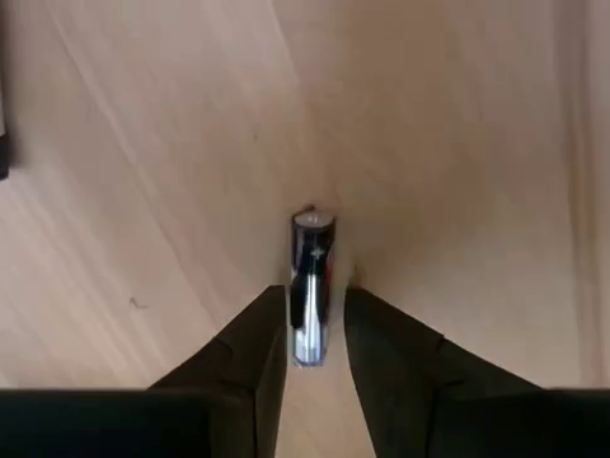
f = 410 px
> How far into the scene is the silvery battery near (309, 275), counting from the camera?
0.100 meters.
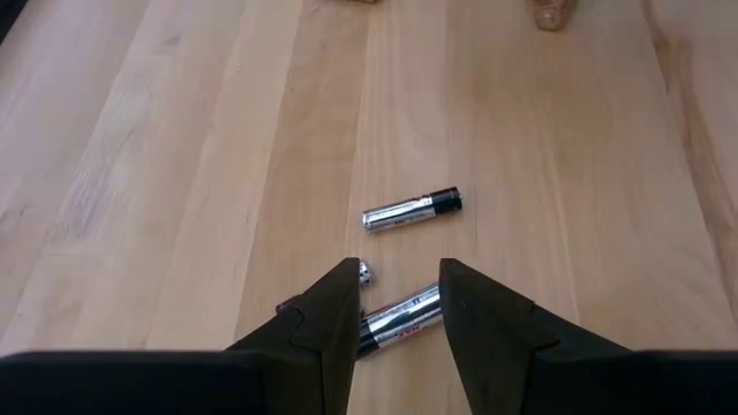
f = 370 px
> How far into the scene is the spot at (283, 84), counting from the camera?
0.219 meters.
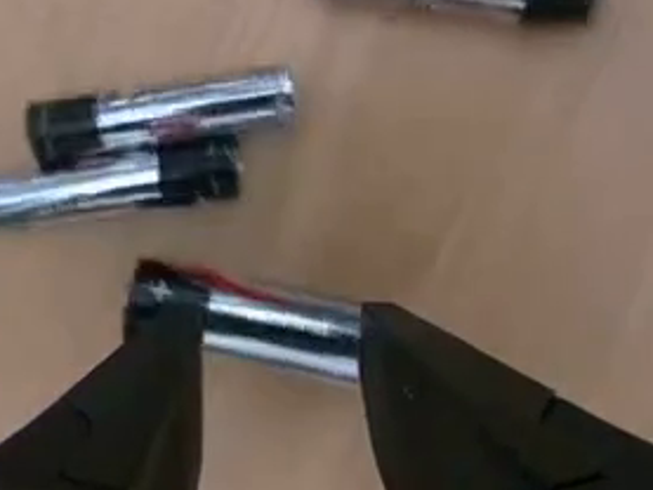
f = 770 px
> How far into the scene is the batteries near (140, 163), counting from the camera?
0.116 meters.
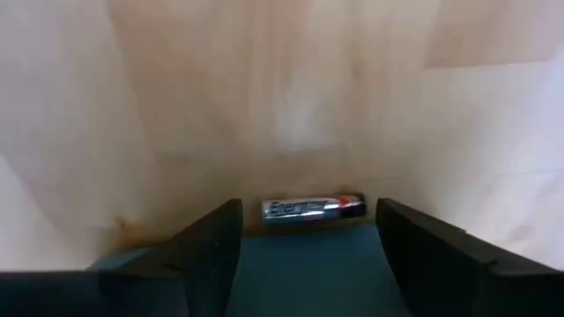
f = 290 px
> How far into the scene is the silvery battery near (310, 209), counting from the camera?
0.119 meters.
